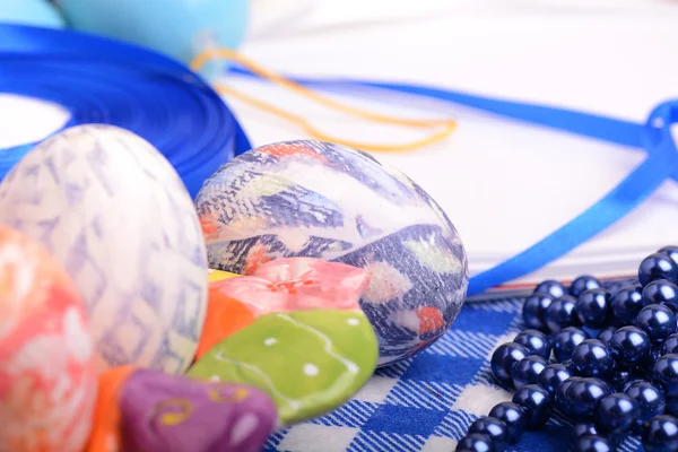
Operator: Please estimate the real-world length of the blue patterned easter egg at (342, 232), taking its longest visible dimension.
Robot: 5.2 cm
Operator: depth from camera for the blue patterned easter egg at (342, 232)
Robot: 22.9 cm
